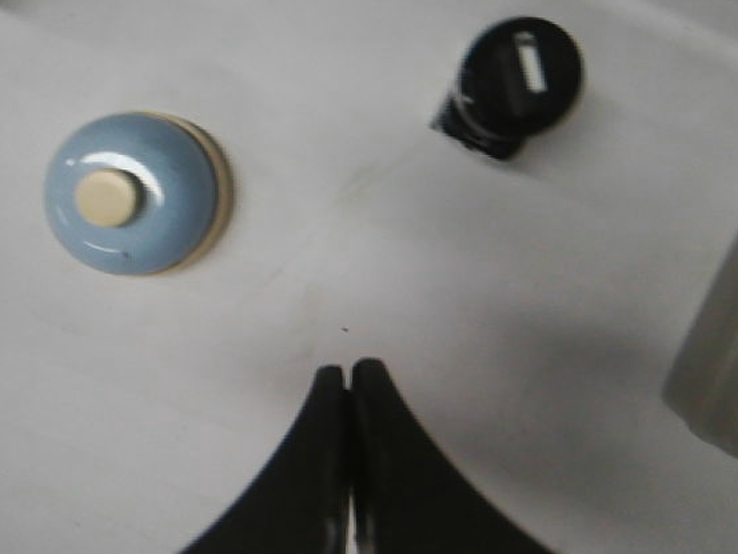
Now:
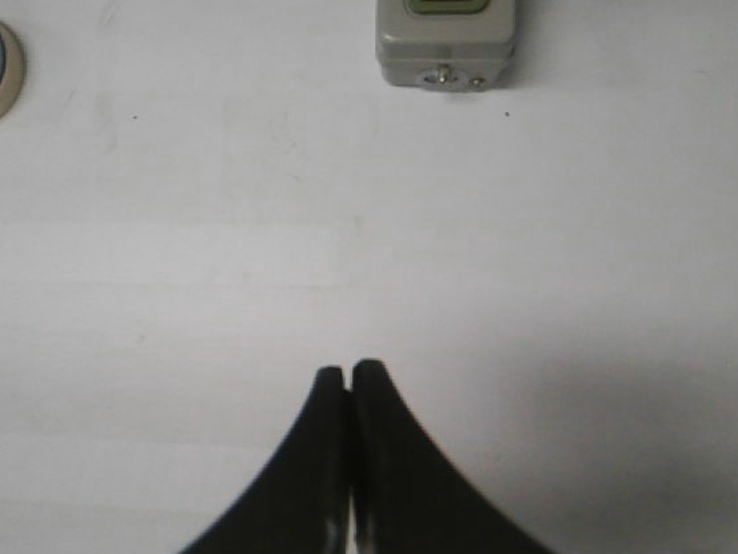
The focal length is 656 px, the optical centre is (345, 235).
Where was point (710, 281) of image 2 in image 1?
out of view
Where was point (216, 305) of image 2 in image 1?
out of view
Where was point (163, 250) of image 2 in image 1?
hidden
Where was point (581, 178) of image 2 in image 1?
out of view
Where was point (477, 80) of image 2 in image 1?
out of view
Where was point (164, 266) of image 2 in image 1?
hidden
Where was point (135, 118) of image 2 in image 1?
[344, 326]
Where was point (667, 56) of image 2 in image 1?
out of view
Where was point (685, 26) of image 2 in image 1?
out of view
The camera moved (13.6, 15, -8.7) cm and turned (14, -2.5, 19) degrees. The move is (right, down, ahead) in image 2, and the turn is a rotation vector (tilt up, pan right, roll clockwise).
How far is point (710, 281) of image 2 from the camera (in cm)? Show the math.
Same point in image 1: out of view, so can't triangulate
Depth: about 29.5 cm
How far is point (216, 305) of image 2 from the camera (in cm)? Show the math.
Same point in image 1: out of view, so can't triangulate
Depth: about 31.1 cm
